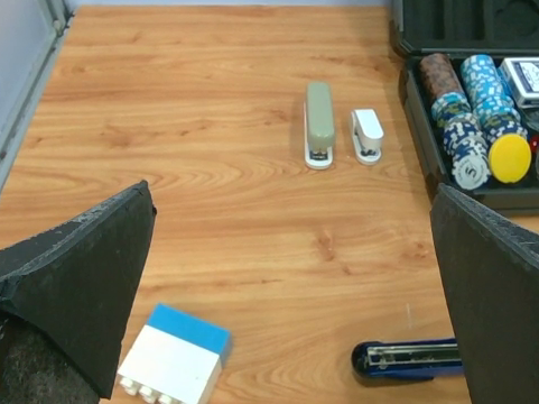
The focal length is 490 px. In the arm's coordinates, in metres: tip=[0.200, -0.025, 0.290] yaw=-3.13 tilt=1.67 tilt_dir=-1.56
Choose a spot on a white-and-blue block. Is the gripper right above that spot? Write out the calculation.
White-and-blue block: pixel (170, 369)
Going straight down, the gripper lands: below the image
Gap right in the image ≈ -0.079 m
Gap up in the image ≈ 0.033 m
Image right, in the arm's axes = (cos(yaw), sin(yaw)) = (cos(-3.13), sin(-3.13)) = (-1.000, -0.012)
Image up, in the arm's axes = (-sin(yaw), cos(yaw)) = (0.012, -1.000)
Move = gap right * image right + gap up * image up = -0.079 * (-1.000, -0.012) + 0.033 * (0.012, -1.000) = (0.079, -0.032) m
New position = tip + move = (0.200, -0.025) + (0.079, -0.032) = (0.279, -0.057) m
Length of the move = sqrt(0.079^2 + (-0.032)^2) = 0.085 m
Lined up (within 0.02 m)? 0.085 >= 0.02, so no
